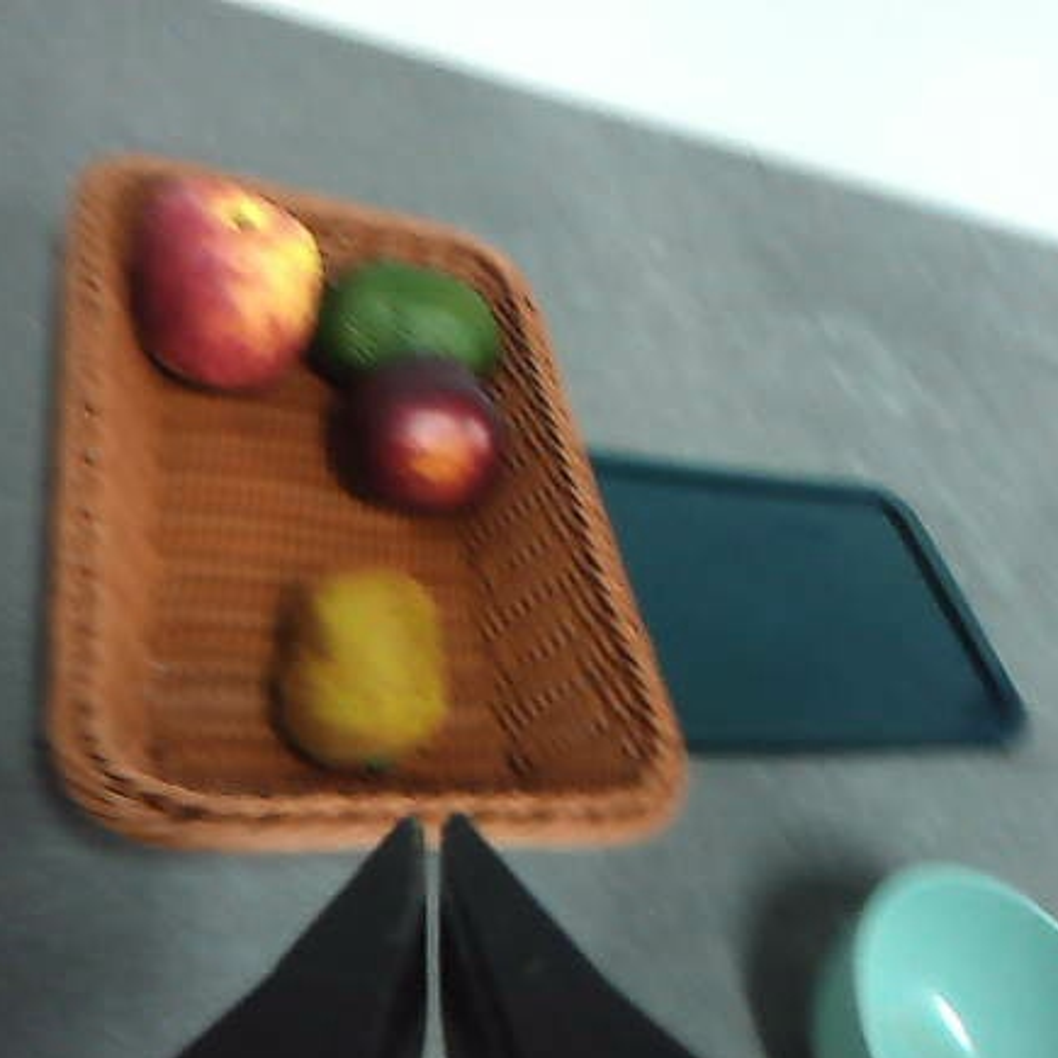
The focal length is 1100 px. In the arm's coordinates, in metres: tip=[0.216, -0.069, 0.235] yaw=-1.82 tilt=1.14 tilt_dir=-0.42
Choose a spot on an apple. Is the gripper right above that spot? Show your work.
Apple: at (229, 268)
Going straight down, the gripper lands: below the picture
Gap right in the picture ≈ -0.034 m
Gap up in the picture ≈ 0.295 m
Picture right, in the arm's axes = (cos(yaw), sin(yaw)) = (cos(-1.82), sin(-1.82)) = (-0.247, -0.969)
Picture up, in the arm's axes = (-sin(yaw), cos(yaw)) = (0.969, -0.247)
Move = gap right * picture right + gap up * picture up = -0.034 * (-0.247, -0.969) + 0.295 * (0.969, -0.247) = (0.294, -0.040) m
Target = tip + move = (0.216, -0.069) + (0.294, -0.040) = (0.510, -0.109) m
Distance to move = sqrt(0.294^2 + (-0.040)^2) = 0.297 m
Lined up (within 0.02 m)? 0.297 >= 0.02, so no
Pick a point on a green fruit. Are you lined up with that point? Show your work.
Green fruit: at (392, 310)
Going straight down, the gripper lands: below the picture
Gap right in the picture ≈ 0.032 m
Gap up in the picture ≈ 0.322 m
Picture right, in the arm's axes = (cos(yaw), sin(yaw)) = (cos(-1.82), sin(-1.82)) = (-0.247, -0.969)
Picture up, in the arm's axes = (-sin(yaw), cos(yaw)) = (0.969, -0.247)
Move = gap right * picture right + gap up * picture up = 0.032 * (-0.247, -0.969) + 0.322 * (0.969, -0.247) = (0.304, -0.111) m
Target = tip + move = (0.216, -0.069) + (0.304, -0.111) = (0.520, -0.180) m
Distance to move = sqrt(0.304^2 + (-0.111)^2) = 0.324 m
Lined up (within 0.02 m)? 0.324 >= 0.02, so no
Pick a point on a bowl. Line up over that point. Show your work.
Bowl: at (976, 1034)
Going straight down, the gripper lands: below the picture
Gap right in the picture ≈ 0.295 m
Gap up in the picture ≈ 0.097 m
Picture right, in the arm's axes = (cos(yaw), sin(yaw)) = (cos(-1.82), sin(-1.82)) = (-0.247, -0.969)
Picture up, in the arm's axes = (-sin(yaw), cos(yaw)) = (0.969, -0.247)
Move = gap right * picture right + gap up * picture up = 0.295 * (-0.247, -0.969) + 0.097 * (0.969, -0.247) = (0.021, -0.310) m
Target = tip + move = (0.216, -0.069) + (0.021, -0.310) = (0.237, -0.379) m
Distance to move = sqrt(0.021^2 + (-0.310)^2) = 0.311 m
Lined up already (within 0.02 m)? 0.311 >= 0.02, so no
